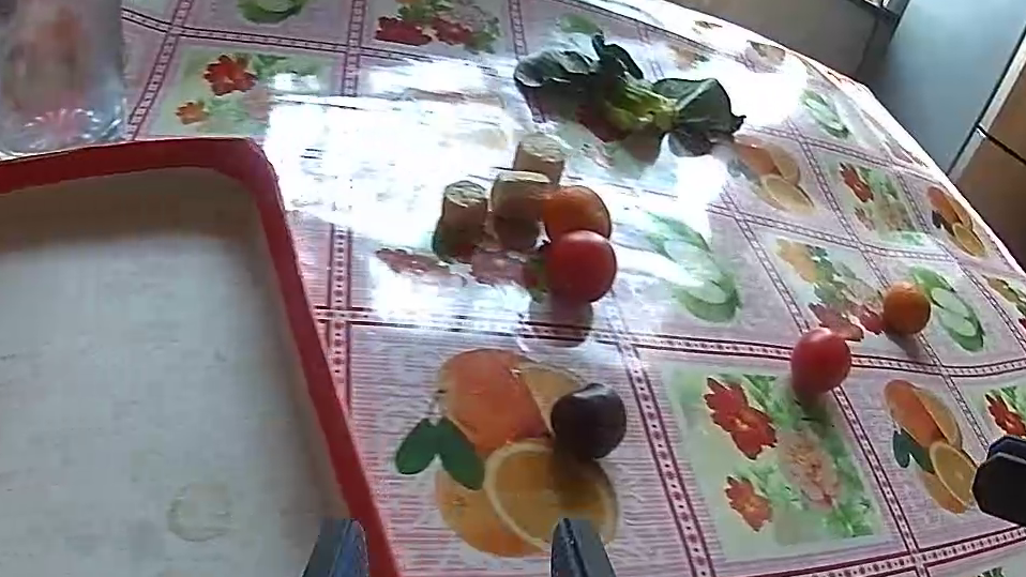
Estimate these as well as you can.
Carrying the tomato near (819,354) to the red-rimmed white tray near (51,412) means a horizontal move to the left in the frame.
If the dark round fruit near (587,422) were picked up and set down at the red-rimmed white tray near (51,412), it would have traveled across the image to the left.
